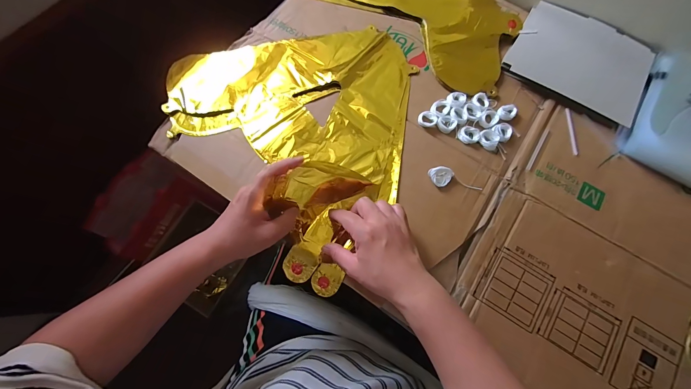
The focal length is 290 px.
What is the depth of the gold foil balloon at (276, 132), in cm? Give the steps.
Endpoints: (323, 35), (323, 297)
True size ≈ 37.7 cm
Size in pixels = 297 - 35 = 262 px
Depth = focal length · true size / size in pixels = 290 · 37.7 / 262 = 41.7 cm
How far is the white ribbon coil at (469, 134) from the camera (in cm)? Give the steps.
Endpoints: (456, 134), (480, 134)
True size ≈ 3.6 cm
Size in pixels = 480 - 456 = 24 px
Depth = focal length · true size / size in pixels = 290 · 3.6 / 24 = 43.5 cm
